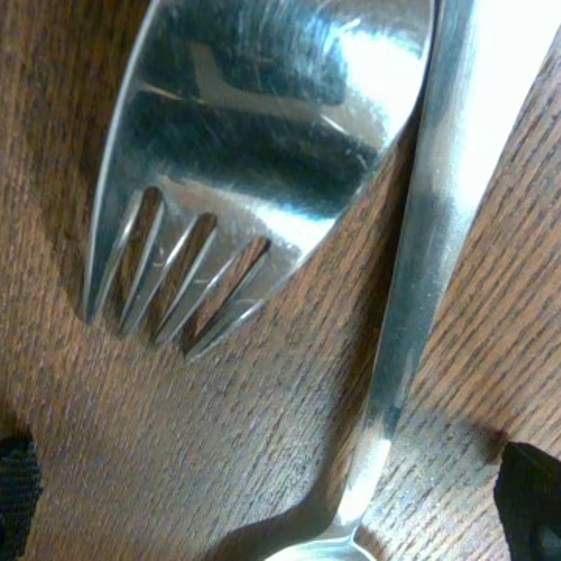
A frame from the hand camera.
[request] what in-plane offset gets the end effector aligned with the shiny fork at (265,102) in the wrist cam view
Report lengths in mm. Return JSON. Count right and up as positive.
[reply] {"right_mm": 1, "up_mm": 65}
